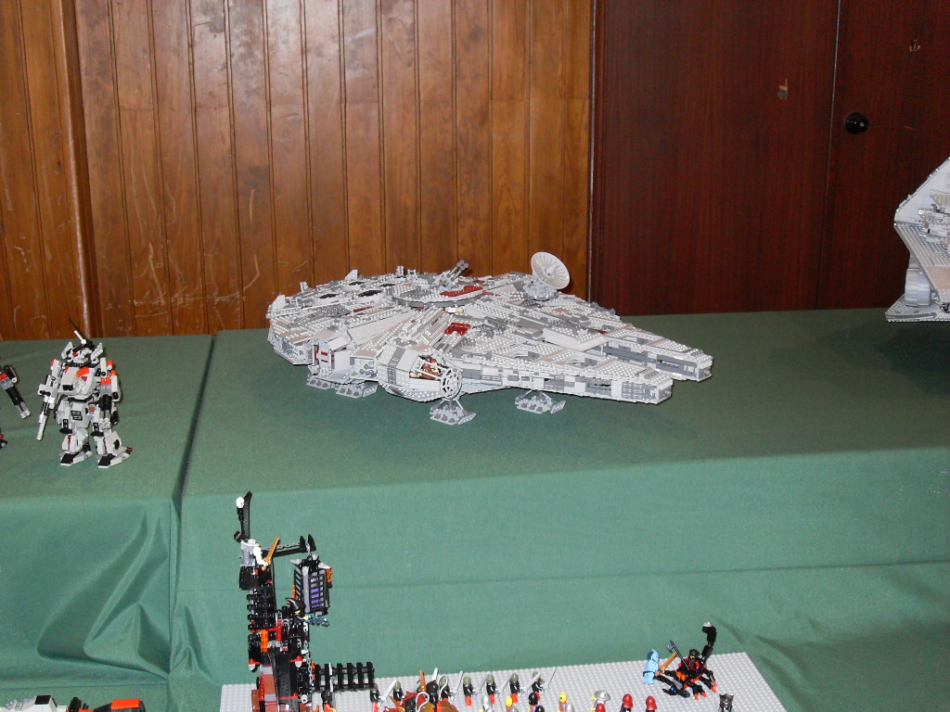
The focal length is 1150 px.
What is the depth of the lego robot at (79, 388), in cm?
166.6
